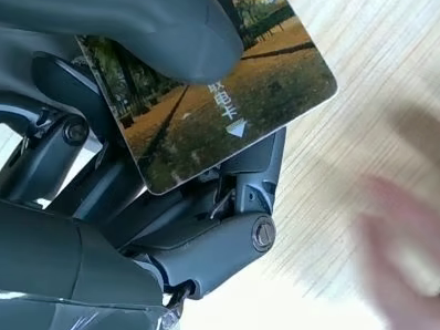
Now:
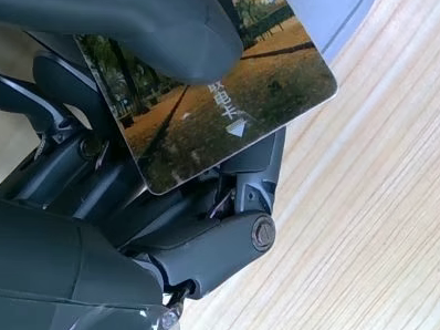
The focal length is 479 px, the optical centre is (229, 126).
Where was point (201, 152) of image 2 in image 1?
moved
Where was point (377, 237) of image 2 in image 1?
[280, 213]
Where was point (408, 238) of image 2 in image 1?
[312, 214]
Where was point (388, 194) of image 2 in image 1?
[290, 173]
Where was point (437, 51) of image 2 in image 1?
[338, 36]
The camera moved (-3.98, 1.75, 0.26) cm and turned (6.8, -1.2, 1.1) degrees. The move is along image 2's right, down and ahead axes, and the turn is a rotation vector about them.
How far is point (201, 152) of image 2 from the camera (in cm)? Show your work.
Same point in image 1: it moved, so can't triangulate
Depth: about 12.5 cm
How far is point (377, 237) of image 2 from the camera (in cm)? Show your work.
Same point in image 1: (280, 213)
Lens distortion: small
Corrected for the turn = (280, 213) rotated by (-6.8, 1.2, -1.1) degrees = (294, 272)
Shift in x = 294 - 377 = -83 px
Pixels from centre = 294 - 229 = 65 px
Depth = (focal length * move right - pixels from centre * move ahead) / shift = (479 * (-3.98) - 65 * 0.26) / (-83) = (-1906.42 - 16.9) / (-83) = -1923.32 / (-83) = 23.2 cm
